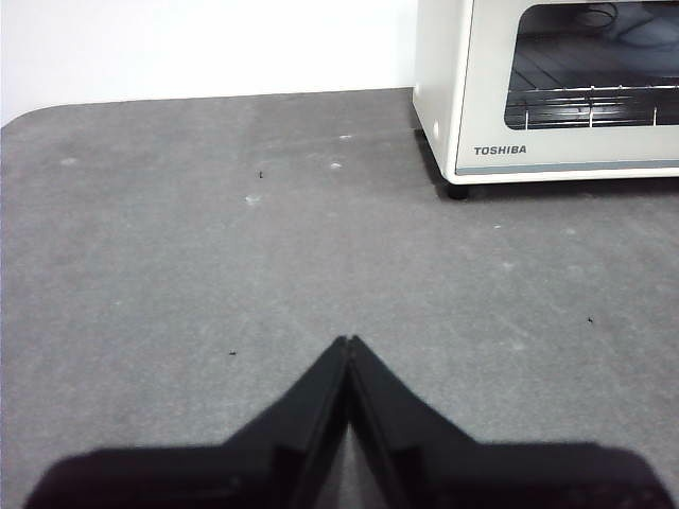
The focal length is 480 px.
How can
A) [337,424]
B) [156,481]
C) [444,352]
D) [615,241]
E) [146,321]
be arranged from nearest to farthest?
1. [156,481]
2. [337,424]
3. [444,352]
4. [146,321]
5. [615,241]

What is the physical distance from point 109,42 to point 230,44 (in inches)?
6.29

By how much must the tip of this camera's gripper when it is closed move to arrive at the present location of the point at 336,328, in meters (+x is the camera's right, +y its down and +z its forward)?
(-0.008, 0.015, 0.172)

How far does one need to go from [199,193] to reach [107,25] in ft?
1.185

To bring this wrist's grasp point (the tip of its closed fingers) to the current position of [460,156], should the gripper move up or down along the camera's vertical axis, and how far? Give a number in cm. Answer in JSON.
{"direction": "up", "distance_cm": 10.8}

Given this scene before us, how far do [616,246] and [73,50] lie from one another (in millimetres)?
693

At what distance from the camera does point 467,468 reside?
0.053 m

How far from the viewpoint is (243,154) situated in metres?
0.518

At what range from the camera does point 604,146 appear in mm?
381

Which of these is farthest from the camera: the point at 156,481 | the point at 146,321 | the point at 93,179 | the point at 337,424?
the point at 93,179

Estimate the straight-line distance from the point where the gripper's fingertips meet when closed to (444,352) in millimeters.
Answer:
164

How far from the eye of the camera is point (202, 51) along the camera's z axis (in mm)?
666

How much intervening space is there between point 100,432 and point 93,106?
0.564m

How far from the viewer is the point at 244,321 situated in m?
0.302

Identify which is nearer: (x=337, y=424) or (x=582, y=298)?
(x=337, y=424)

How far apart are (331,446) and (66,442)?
0.656 ft

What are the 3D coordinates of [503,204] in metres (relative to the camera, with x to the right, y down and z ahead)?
(0.133, -0.044, 0.413)

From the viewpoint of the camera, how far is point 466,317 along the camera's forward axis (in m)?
0.300

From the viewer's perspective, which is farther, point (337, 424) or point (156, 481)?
point (337, 424)

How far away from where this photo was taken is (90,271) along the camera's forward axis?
1.148 ft

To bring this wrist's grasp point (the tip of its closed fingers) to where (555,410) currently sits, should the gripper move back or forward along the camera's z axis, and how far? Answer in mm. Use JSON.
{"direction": "forward", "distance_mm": 119}

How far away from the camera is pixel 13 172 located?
1.624 ft

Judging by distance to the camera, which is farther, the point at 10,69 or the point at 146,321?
the point at 10,69

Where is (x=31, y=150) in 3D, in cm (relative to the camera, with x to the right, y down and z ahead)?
(-35.5, -11.8, 54.3)

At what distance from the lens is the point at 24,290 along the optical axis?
335 millimetres

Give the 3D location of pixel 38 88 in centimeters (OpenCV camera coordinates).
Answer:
(-42.8, -23.1, 67.0)

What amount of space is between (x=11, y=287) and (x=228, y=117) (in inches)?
13.90
